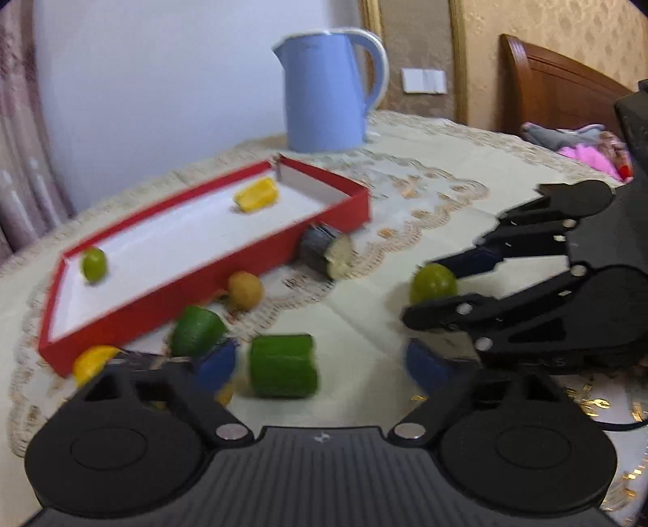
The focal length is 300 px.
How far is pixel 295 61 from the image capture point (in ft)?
1.428

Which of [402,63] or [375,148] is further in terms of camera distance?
[402,63]

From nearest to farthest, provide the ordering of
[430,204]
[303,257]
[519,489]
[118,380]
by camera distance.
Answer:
[519,489] < [118,380] < [303,257] < [430,204]

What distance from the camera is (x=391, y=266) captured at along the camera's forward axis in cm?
24.1

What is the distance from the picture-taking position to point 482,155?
46.2 cm

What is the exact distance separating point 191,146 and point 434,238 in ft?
3.449

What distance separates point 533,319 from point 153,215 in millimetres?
379

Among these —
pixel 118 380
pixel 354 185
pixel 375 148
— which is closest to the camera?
pixel 118 380

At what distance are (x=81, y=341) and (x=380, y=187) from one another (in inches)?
13.71

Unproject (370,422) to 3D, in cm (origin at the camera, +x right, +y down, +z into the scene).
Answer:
(2.5, 7.7, 13.8)

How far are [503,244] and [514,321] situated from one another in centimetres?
6.2

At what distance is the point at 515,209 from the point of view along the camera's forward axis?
16.8 cm

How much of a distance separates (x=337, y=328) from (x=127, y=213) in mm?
401

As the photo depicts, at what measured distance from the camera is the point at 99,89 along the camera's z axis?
2.485 feet

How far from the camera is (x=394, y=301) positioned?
207mm

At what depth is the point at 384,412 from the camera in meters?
0.141

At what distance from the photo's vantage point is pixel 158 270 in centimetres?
26.3

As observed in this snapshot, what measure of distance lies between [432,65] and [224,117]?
78.8 centimetres

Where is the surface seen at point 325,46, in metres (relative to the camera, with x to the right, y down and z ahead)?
(0.005, -0.375, 0.409)

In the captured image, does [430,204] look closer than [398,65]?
Yes

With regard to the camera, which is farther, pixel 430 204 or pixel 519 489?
pixel 430 204

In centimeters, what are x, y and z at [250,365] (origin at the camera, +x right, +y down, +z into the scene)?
(-3.6, 4.8, 14.5)

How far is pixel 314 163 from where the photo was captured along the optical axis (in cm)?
46.5
